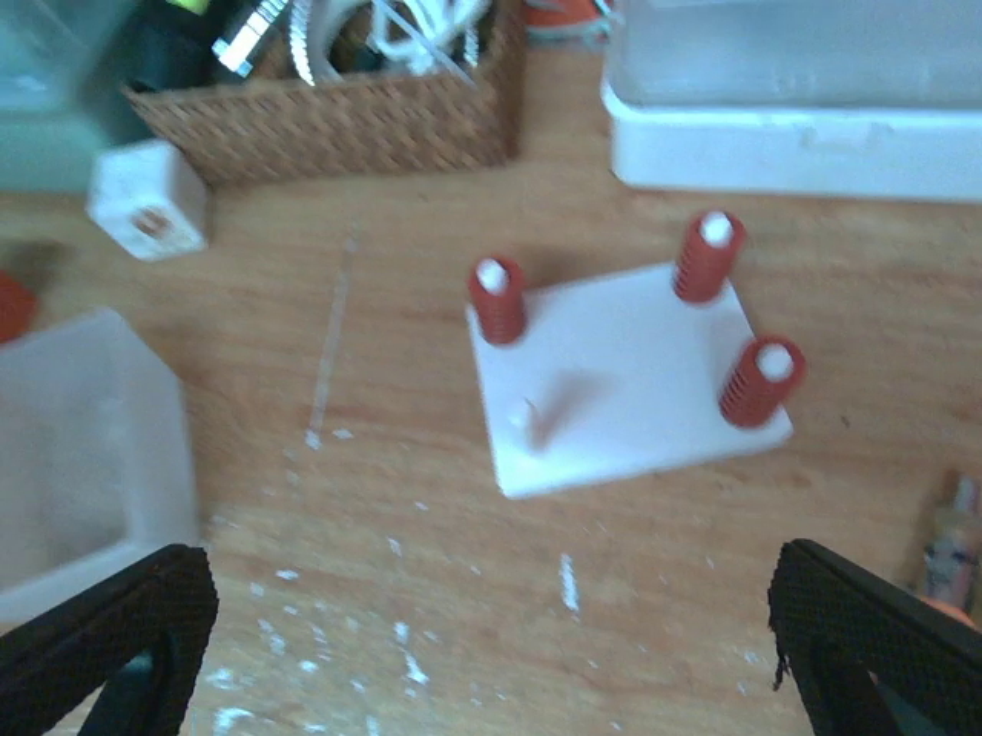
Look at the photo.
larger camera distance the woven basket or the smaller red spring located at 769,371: the woven basket
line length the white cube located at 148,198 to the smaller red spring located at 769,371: 395 mm
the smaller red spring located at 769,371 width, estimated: 28 mm
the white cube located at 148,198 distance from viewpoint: 396 mm
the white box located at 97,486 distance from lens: 367 mm
